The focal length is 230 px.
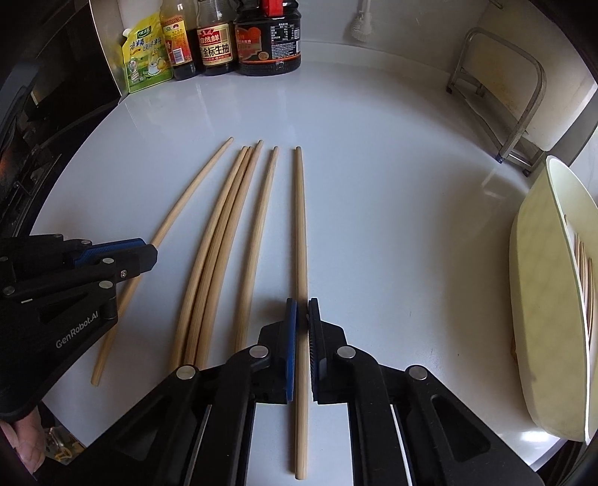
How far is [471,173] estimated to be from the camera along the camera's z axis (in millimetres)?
186

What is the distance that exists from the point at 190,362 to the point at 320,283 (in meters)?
0.09

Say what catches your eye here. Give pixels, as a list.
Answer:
- pale yellow tray (549,299)

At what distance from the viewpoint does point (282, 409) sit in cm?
10.5

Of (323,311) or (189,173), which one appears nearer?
(323,311)

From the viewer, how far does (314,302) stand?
118 mm

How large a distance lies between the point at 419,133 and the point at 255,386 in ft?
0.90

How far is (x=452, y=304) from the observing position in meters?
0.13

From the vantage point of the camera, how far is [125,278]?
0.353ft

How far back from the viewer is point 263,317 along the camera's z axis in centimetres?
12.7

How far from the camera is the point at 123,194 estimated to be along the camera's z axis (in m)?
0.17

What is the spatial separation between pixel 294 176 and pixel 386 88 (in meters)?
0.25

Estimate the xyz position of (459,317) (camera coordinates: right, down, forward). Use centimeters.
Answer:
(10.9, 4.3, 12.5)

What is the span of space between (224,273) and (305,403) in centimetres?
9.0

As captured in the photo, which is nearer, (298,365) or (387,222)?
(298,365)

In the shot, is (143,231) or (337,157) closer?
(143,231)

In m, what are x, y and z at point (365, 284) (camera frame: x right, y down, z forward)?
(0.040, 0.018, 0.136)

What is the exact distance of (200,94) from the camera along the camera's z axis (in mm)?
249
